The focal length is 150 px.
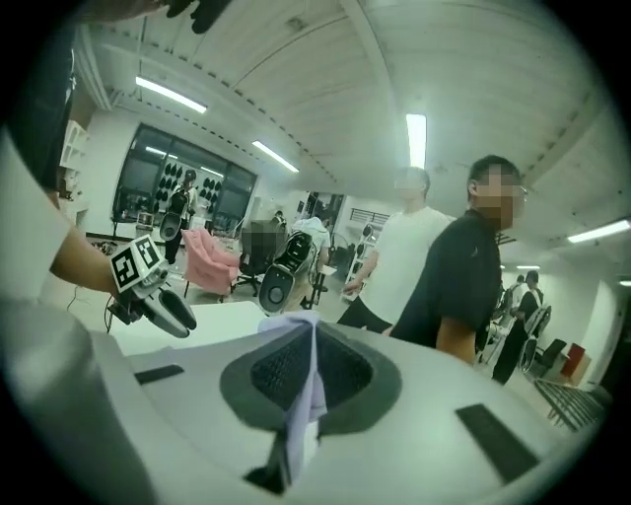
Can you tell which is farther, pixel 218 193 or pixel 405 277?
pixel 218 193

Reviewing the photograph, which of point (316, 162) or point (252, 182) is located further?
point (252, 182)

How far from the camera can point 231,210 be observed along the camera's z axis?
13.295ft

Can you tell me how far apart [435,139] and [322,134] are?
5.465 feet

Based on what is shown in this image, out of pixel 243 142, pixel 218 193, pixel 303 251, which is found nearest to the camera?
pixel 303 251

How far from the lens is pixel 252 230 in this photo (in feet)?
6.817

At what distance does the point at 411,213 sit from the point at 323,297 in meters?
2.626

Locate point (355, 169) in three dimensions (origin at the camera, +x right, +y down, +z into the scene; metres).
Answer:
(0.865, -1.727, 2.852)

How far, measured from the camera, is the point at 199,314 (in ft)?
1.530

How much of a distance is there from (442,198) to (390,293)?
124.08 inches

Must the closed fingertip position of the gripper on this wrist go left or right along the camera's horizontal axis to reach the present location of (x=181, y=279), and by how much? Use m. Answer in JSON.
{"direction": "left", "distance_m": 2.007}

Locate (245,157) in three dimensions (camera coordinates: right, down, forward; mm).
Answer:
(-1942, -2652, 3588)

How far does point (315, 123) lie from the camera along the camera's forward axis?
1854 millimetres

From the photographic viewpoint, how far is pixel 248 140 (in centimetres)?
276.6

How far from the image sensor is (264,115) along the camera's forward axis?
5.974ft

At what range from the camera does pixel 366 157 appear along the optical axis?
2.320 m

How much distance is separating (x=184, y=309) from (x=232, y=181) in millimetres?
4695

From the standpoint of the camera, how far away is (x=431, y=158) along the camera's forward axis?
165.4cm

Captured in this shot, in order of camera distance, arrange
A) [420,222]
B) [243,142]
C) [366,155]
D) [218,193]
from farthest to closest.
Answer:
1. [218,193]
2. [243,142]
3. [366,155]
4. [420,222]

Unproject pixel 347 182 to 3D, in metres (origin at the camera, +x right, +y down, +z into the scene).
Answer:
(0.863, -1.775, 3.638)

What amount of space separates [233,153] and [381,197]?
4249mm

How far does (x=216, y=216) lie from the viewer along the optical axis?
3.748 meters

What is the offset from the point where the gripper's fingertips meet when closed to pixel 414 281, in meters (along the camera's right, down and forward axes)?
(0.602, 0.131, 0.670)

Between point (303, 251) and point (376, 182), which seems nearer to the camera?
point (303, 251)

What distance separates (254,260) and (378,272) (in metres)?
1.796

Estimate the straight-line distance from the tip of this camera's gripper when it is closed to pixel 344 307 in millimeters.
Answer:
3125

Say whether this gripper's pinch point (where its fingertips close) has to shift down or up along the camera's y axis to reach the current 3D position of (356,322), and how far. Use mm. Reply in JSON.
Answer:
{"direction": "down", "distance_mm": 471}
